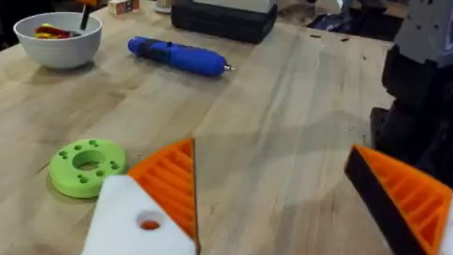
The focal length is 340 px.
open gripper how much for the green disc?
about 87 mm
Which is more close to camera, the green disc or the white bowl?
the green disc
